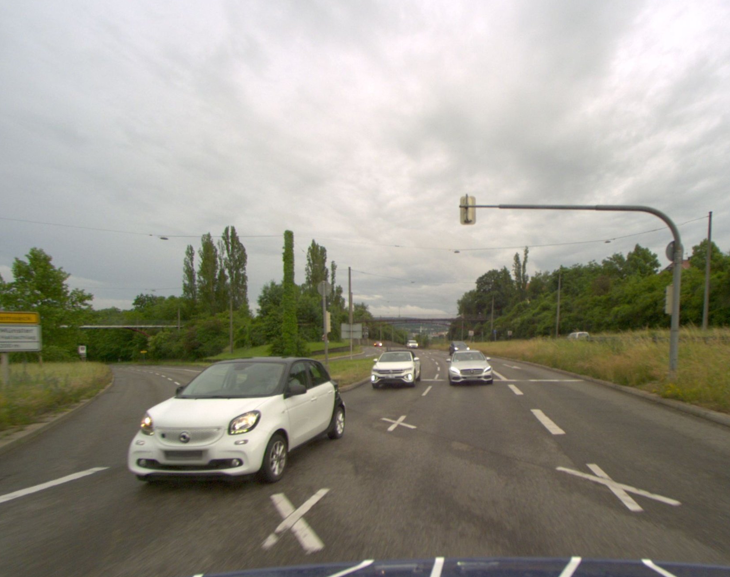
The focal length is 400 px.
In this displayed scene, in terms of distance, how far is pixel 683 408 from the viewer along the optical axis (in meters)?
7.89

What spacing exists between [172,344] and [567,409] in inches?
3309

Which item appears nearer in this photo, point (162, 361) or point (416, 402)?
point (416, 402)

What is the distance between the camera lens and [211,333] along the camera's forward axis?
71.1 metres

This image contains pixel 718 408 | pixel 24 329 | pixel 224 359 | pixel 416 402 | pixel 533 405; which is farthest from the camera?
pixel 224 359

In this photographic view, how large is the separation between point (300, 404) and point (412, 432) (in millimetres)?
3392

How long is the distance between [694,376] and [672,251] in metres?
3.56

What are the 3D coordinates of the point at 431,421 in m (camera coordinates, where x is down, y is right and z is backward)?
(3.07, 1.55, -8.88)

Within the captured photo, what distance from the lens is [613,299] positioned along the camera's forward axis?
53.6 metres

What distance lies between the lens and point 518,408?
10.4 meters

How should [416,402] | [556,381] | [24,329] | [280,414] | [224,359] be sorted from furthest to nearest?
[224,359]
[556,381]
[24,329]
[416,402]
[280,414]

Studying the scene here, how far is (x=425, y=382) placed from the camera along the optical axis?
739 inches

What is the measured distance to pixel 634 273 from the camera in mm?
61417

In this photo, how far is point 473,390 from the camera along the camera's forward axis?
48.2ft

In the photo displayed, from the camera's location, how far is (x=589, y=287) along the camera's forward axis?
71151mm

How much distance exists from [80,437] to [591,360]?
18.1 m

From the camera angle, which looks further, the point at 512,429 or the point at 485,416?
the point at 485,416

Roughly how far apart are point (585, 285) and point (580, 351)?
198ft

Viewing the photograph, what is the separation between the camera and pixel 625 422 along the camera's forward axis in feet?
24.5

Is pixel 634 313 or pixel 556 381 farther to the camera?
pixel 634 313

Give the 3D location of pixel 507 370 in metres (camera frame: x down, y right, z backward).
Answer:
(4.95, 8.87, -23.29)

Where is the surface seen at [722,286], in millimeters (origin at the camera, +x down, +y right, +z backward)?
(-519, 31291, -30672)

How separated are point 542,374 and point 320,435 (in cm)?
1675
